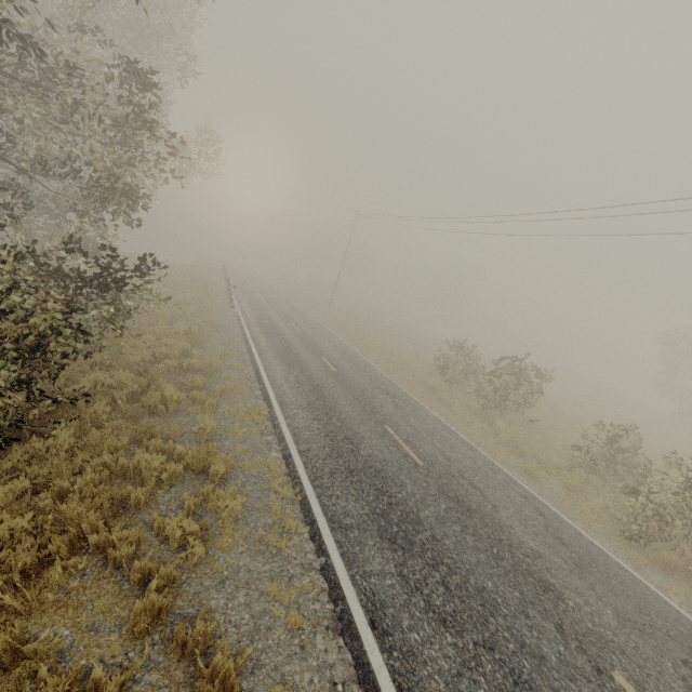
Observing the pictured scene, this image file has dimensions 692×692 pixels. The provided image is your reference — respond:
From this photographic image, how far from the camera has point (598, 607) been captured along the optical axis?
637 cm

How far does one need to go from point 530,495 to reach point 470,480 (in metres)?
2.02

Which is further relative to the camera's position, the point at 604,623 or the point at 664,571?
the point at 664,571

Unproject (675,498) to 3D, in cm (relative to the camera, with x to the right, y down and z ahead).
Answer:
(878, 408, 923)

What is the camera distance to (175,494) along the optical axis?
20.7ft

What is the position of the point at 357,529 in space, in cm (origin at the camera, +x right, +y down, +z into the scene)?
(22, 347, 656)

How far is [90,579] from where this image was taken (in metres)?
4.53

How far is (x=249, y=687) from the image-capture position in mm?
3883

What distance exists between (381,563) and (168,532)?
3.53 m

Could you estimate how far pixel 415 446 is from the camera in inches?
426

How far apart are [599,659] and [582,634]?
0.37m

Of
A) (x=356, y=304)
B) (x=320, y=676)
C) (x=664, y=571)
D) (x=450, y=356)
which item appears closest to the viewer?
(x=320, y=676)

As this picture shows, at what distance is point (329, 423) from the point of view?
10.6 m

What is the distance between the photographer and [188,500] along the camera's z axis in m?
5.88

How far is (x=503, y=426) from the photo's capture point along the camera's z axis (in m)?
15.0

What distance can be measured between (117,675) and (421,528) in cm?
521

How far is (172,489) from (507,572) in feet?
21.2

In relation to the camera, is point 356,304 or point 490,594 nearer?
point 490,594

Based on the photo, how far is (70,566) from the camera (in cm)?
457

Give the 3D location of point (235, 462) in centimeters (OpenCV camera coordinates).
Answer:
(-249, 261, 776)

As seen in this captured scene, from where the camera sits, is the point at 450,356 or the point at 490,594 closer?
the point at 490,594

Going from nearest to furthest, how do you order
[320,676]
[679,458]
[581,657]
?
[320,676] < [581,657] < [679,458]
